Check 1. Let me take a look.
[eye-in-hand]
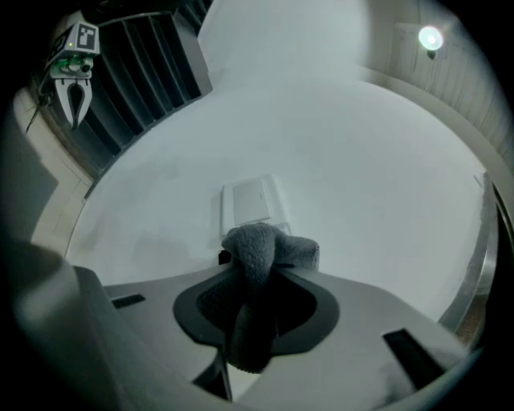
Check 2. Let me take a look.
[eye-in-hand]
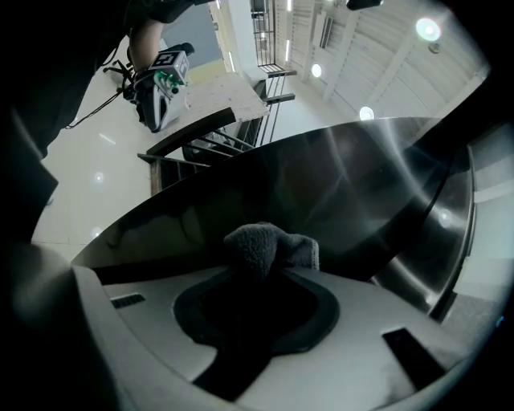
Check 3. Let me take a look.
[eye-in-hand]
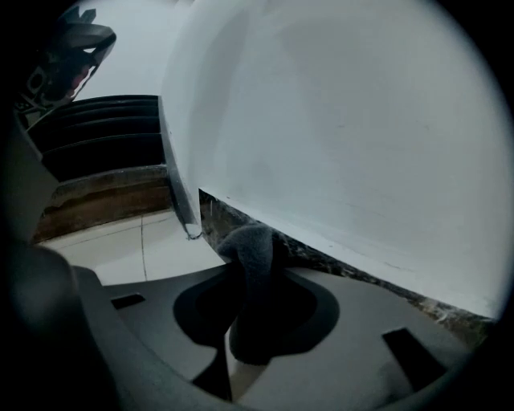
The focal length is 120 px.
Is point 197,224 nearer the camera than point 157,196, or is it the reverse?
point 197,224
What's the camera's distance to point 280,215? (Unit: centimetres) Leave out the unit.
12.7
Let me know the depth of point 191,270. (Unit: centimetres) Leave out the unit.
17.7
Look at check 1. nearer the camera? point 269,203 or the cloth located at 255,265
cloth located at 255,265
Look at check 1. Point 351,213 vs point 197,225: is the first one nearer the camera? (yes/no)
yes
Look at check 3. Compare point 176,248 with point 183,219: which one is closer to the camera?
point 176,248
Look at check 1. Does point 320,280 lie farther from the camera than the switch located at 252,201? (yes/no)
no
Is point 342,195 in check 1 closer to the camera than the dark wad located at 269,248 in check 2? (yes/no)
no
